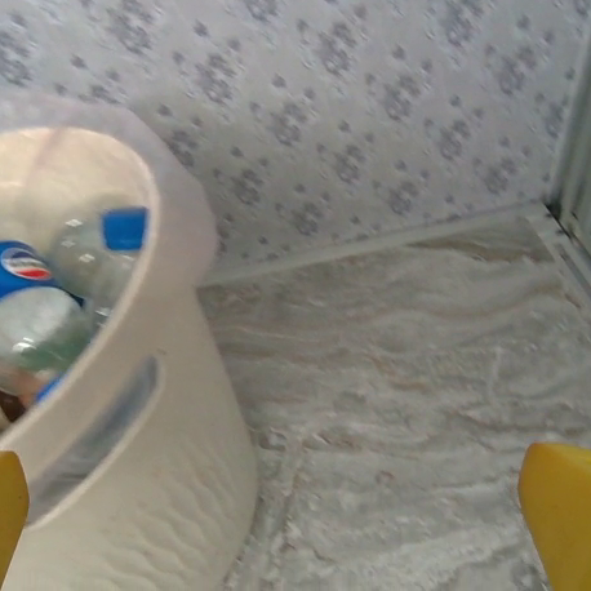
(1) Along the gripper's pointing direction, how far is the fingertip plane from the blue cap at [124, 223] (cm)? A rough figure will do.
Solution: 19cm
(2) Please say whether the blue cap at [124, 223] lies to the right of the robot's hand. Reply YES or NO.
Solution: NO
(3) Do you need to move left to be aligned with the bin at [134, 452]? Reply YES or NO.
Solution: YES
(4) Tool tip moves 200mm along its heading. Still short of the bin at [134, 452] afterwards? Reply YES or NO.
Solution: NO
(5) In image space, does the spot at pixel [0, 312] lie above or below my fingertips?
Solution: above
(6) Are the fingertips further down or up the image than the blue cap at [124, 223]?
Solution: down
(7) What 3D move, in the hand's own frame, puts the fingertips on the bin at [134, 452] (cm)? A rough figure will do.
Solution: left 6cm / down 10cm / forward 10cm
